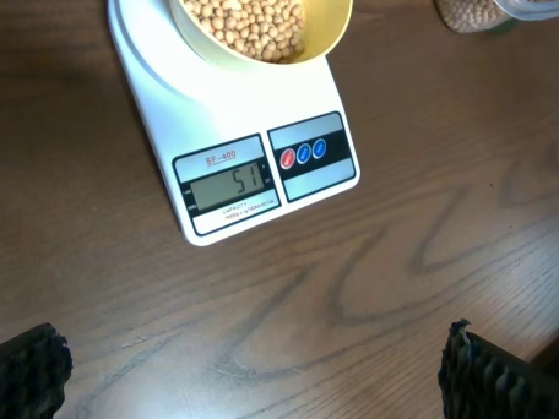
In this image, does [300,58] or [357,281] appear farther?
[357,281]

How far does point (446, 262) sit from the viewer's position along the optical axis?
37.9cm

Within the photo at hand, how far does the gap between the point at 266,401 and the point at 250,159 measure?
6.90 inches

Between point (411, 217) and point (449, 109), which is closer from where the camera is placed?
point (411, 217)

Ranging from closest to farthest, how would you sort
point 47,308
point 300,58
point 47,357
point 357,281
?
point 47,357, point 47,308, point 300,58, point 357,281

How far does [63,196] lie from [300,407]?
8.90 inches

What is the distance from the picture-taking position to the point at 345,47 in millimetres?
357

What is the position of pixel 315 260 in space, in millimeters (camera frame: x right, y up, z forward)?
(28, -40, 319)

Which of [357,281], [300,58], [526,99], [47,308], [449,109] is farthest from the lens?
[526,99]

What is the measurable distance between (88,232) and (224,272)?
0.096 meters

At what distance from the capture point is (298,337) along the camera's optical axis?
0.998ft

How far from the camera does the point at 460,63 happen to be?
420 mm

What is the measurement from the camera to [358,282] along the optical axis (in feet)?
1.096

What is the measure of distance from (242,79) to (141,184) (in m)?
0.099

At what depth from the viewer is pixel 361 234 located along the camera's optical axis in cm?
34.0

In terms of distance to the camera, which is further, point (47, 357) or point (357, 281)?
point (357, 281)

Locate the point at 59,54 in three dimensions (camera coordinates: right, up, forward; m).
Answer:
(-0.145, 0.102, 0.254)

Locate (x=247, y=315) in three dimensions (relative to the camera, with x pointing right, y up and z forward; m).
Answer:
(-0.024, -0.077, 0.289)

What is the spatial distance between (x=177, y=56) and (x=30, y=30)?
10.0 cm

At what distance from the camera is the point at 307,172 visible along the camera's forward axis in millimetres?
304

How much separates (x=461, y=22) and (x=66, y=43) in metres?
0.361

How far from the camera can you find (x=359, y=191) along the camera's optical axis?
1.132 ft

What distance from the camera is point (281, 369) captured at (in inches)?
11.62
